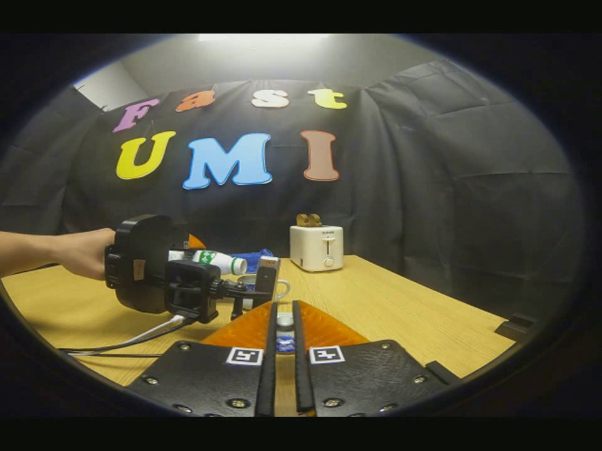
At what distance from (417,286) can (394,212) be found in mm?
395

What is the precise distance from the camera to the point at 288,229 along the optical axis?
763 millimetres

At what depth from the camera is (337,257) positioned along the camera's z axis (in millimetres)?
559

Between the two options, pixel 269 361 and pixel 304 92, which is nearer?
pixel 269 361

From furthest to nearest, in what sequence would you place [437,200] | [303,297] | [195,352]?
1. [437,200]
2. [303,297]
3. [195,352]

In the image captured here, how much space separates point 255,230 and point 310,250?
0.28 m

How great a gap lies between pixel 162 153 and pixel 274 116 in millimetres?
545

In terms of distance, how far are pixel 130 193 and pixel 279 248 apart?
0.74 metres

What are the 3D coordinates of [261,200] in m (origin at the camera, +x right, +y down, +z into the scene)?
(-0.150, -0.111, 0.737)

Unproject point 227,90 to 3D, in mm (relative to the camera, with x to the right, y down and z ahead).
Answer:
(-349, -824, 754)

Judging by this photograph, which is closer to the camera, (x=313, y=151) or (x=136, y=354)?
(x=136, y=354)

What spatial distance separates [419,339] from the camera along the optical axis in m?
0.18

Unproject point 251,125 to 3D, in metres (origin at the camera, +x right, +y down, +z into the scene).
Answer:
(-0.201, -0.502, 0.745)

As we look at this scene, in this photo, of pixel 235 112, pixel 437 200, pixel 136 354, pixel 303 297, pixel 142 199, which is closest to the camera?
pixel 136 354

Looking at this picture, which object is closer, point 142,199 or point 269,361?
point 269,361

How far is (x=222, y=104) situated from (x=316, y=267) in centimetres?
93.1

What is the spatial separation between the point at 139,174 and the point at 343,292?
950mm

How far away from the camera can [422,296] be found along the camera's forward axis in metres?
0.32

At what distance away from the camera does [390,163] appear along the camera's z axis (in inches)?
28.47

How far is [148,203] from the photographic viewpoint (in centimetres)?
65.3

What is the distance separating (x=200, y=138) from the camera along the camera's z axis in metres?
0.70

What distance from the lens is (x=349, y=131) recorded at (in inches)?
31.94

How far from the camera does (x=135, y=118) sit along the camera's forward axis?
24.85 inches
